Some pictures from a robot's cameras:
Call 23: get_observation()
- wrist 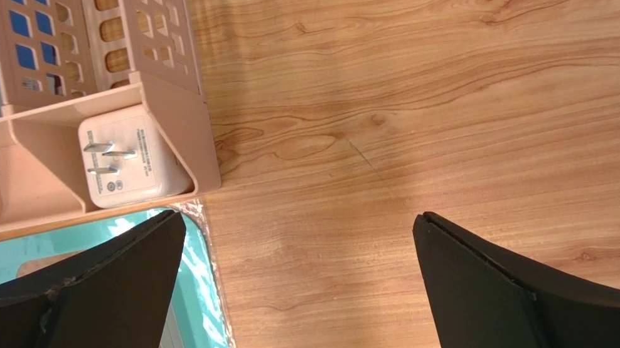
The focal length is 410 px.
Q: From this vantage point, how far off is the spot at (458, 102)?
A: Approx. 10.5 in.
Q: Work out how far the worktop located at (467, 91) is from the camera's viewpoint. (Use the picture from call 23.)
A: Approx. 10.5 in.
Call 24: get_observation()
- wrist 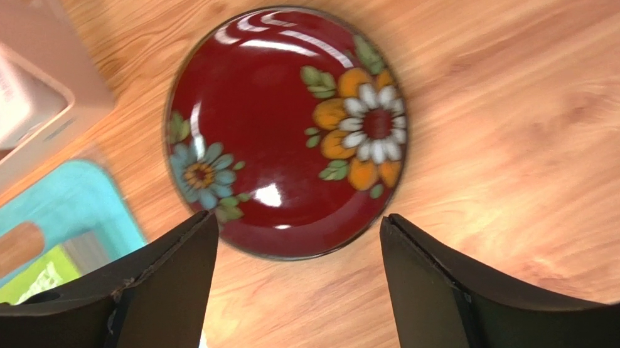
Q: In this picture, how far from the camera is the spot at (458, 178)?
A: Approx. 9.8 in.
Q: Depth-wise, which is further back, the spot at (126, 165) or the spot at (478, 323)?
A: The spot at (126, 165).
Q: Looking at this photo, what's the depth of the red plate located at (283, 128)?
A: Approx. 10.2 in.
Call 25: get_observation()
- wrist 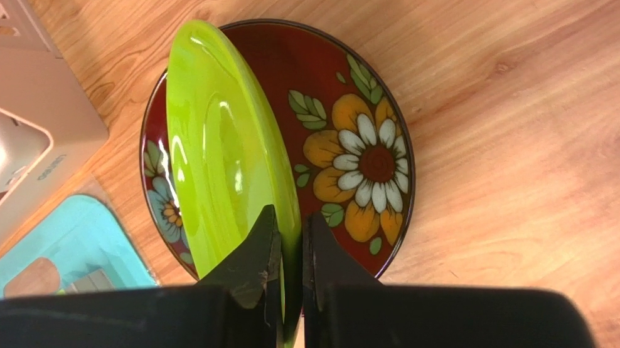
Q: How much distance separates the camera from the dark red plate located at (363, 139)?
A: Approx. 7.0 in.
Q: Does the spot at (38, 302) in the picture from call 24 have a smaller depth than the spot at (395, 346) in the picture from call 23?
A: Yes.
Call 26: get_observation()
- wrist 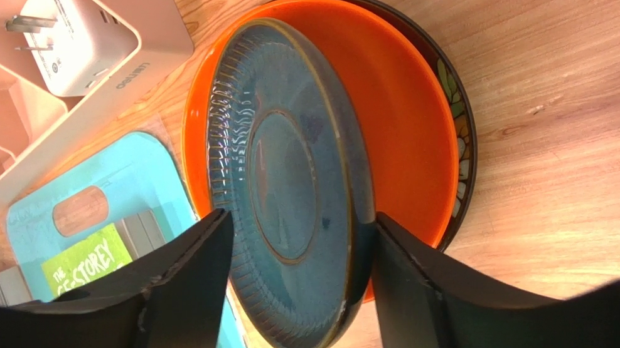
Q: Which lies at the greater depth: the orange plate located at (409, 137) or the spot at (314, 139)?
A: The orange plate located at (409, 137).
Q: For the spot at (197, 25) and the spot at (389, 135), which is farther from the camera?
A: The spot at (197, 25).
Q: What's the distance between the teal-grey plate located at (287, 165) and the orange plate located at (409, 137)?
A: Approx. 1.9 in.
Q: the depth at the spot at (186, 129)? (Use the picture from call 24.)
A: Approx. 10.5 in.
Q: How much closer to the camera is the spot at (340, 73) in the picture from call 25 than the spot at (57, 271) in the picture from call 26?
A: 5.6 in.
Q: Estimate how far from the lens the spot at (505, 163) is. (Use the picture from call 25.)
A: Approx. 7.4 in.
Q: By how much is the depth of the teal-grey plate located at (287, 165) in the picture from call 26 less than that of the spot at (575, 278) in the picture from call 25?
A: 1.4 in.
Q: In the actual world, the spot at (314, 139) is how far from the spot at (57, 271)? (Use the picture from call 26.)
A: Approx. 11.6 in.
